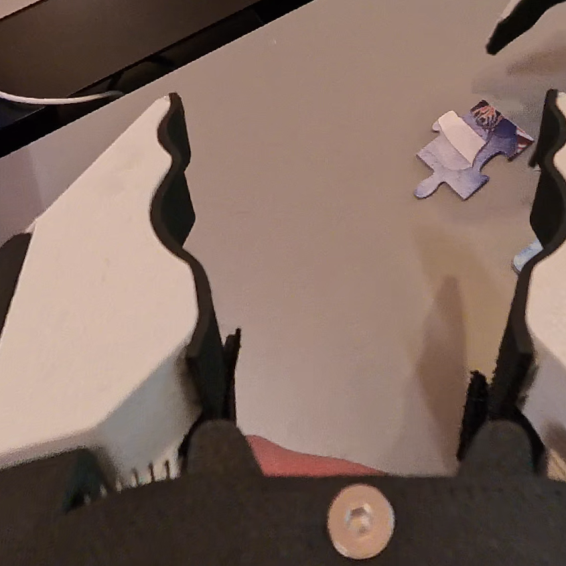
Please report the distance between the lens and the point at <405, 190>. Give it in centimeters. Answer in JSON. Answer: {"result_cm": 25.1}
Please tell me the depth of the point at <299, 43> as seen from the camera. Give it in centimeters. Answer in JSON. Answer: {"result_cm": 29.2}
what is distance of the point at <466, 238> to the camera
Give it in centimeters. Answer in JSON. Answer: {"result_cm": 23.7}
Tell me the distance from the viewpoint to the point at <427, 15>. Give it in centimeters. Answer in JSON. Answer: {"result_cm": 27.3}
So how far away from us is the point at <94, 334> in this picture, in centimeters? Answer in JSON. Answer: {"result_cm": 8.0}
